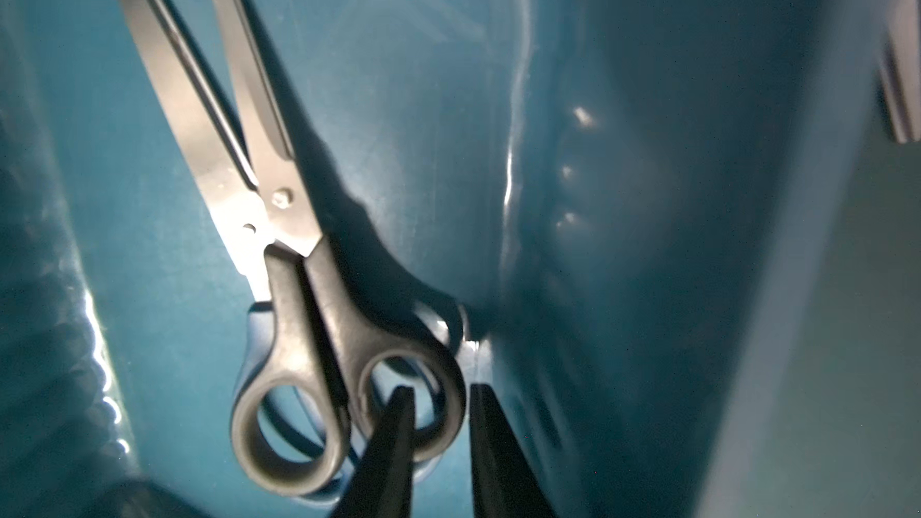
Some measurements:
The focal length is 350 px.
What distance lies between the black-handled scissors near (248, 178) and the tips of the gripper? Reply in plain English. Straight-line range from the fingertips to the black-handled scissors near (248, 178): 80 mm.
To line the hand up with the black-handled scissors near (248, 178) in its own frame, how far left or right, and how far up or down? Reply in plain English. In the gripper frame, pointing the fingers straight at the black-handled scissors near (248, 178) calls for a shift of 52 mm left and 52 mm up.
